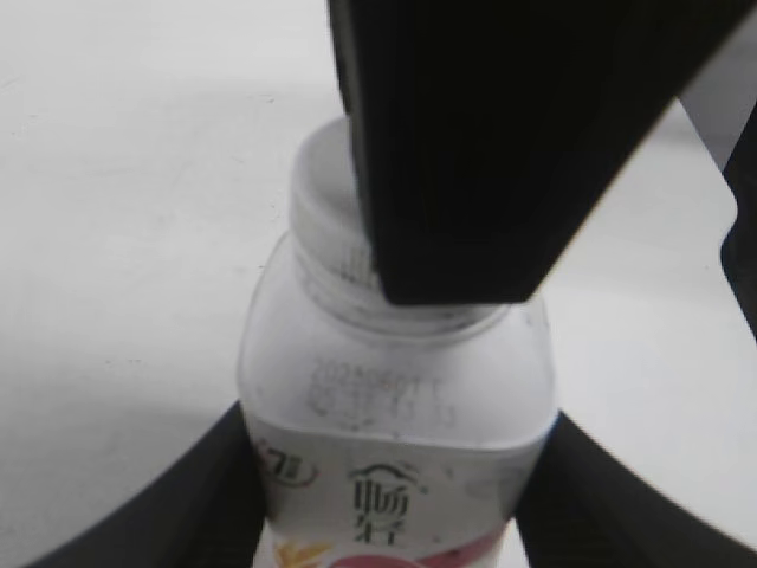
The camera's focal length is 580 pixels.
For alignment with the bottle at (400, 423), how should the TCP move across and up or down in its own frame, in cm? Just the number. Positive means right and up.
0.1, 2.3
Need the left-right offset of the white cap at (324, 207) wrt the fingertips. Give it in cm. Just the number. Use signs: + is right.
-1.0
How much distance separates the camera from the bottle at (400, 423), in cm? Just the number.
8.6
